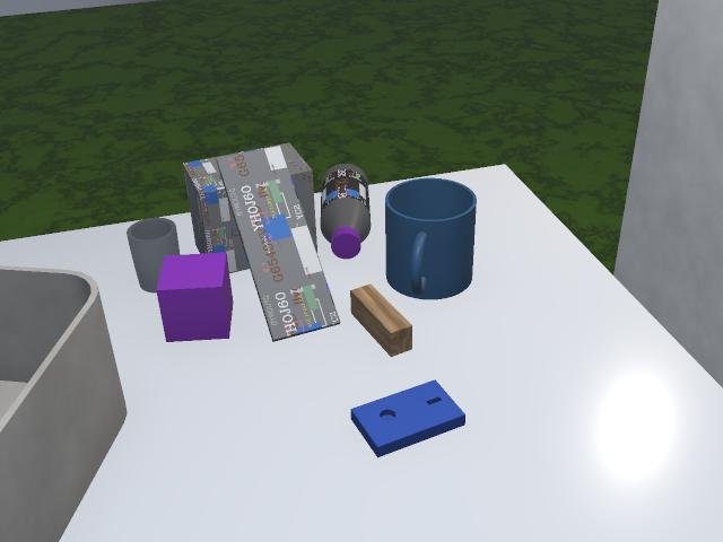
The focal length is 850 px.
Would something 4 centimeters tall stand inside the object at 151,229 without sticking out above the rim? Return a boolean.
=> True
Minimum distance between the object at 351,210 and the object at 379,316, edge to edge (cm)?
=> About 7 centimeters
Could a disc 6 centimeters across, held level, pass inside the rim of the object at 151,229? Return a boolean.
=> False
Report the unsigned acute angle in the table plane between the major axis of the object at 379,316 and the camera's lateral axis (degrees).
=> About 62°
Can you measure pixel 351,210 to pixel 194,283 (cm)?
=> About 20 centimeters
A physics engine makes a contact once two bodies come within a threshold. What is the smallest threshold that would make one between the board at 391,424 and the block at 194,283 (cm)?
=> About 16 centimeters
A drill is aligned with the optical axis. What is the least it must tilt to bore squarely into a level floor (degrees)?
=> About 57°
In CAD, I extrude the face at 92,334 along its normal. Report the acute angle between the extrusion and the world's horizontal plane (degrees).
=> About 0°
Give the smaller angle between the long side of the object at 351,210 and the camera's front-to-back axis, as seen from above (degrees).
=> About 1°
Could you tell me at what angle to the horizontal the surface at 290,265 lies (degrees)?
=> About 37°
